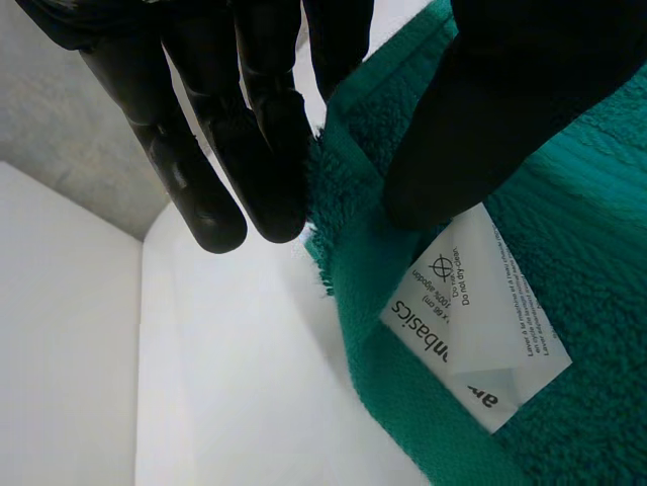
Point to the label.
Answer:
[475, 324]

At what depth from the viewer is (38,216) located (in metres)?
0.473

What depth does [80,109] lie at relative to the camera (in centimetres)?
53.5

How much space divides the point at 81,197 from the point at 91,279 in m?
0.201

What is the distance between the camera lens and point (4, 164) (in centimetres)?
50.7

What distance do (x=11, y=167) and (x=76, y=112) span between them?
10.8cm

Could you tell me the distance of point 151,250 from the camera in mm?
554

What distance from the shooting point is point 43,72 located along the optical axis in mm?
503

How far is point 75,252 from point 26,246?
0.189 feet

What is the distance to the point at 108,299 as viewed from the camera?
44.0cm

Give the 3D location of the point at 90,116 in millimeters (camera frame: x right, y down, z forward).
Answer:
(-323, -178, 543)

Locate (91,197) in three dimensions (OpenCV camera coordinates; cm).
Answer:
(-34.9, -7.2, 59.0)

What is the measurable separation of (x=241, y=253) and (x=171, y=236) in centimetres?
20.9

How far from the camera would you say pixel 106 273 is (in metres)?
0.477

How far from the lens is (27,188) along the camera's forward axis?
19.73 inches
